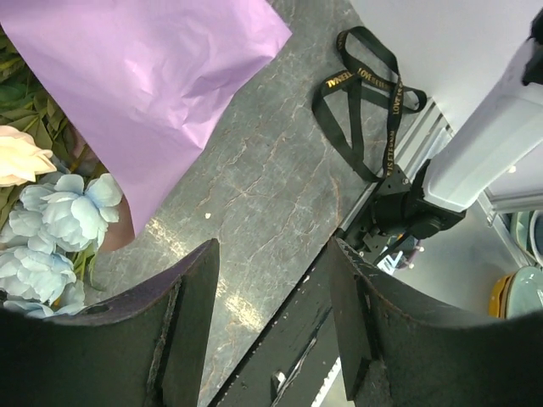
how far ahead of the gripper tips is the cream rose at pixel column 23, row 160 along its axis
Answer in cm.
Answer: 9.0 centimetres
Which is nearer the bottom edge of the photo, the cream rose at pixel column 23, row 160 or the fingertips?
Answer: the fingertips
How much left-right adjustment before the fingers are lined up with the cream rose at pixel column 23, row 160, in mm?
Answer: 175 millimetres left
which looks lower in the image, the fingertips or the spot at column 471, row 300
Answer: the spot at column 471, row 300
